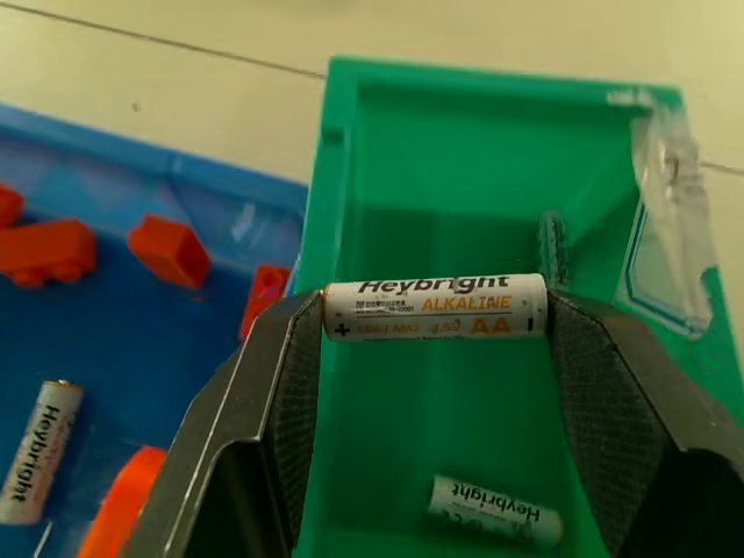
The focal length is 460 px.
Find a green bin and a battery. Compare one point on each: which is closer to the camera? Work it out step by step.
Green bin: pixel (465, 222), depth ≈ 21.0 cm
Battery: pixel (433, 307), depth ≈ 9.7 cm
Compare the depths: 9.7 < 21.0
Closer: battery
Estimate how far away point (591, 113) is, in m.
0.15
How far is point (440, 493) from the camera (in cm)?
16.6
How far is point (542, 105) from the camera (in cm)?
15.1
